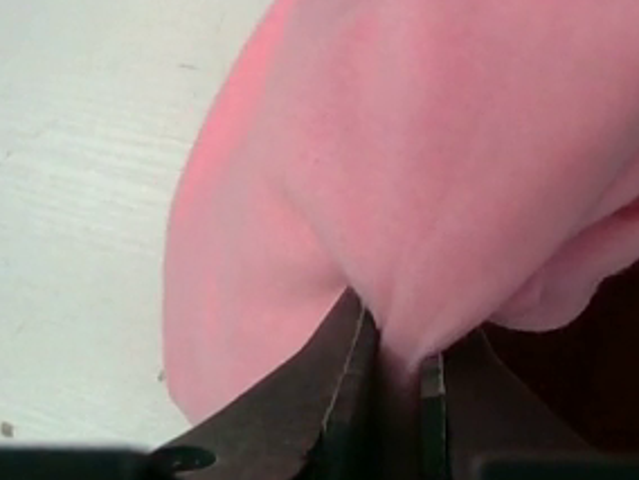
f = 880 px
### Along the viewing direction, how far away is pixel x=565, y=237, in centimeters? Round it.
12

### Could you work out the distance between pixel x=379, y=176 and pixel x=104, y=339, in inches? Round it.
9

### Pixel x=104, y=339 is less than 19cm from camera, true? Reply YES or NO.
NO

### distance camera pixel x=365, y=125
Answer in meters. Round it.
0.14

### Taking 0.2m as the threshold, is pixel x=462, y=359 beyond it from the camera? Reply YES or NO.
NO

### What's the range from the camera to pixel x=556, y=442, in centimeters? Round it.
8

